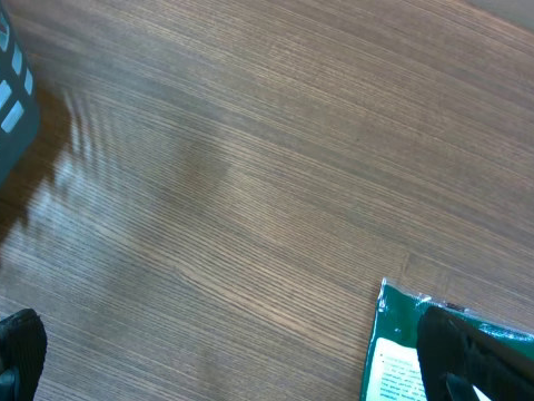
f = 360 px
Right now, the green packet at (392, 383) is 22 cm from the gripper tips.
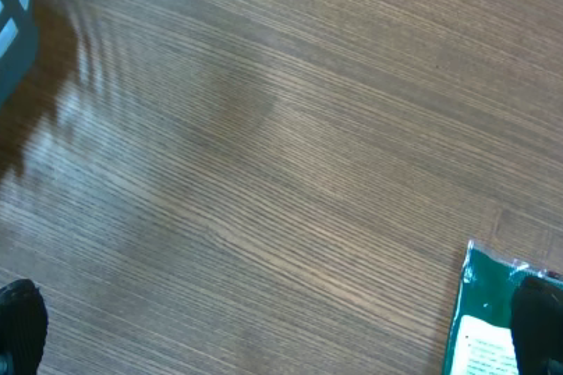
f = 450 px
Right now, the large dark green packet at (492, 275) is 23 cm from the gripper tips.
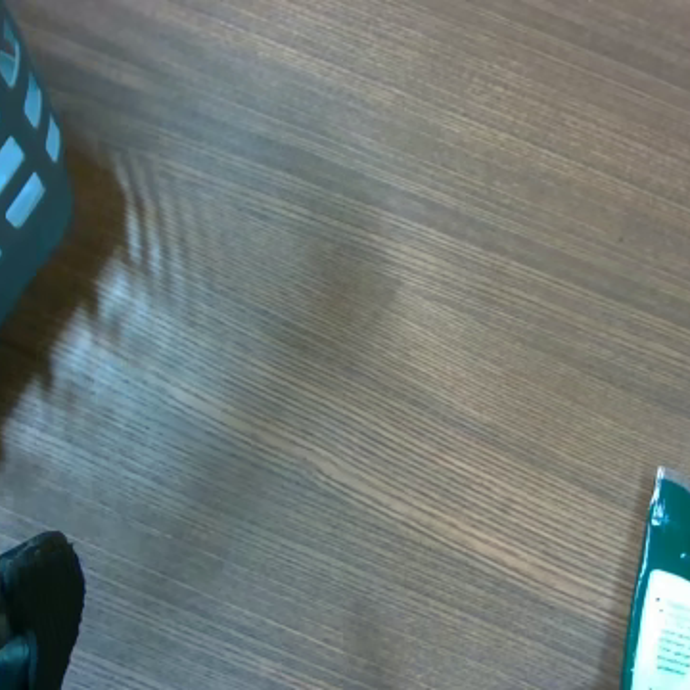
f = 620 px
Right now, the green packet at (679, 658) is 22 cm from the gripper tips.
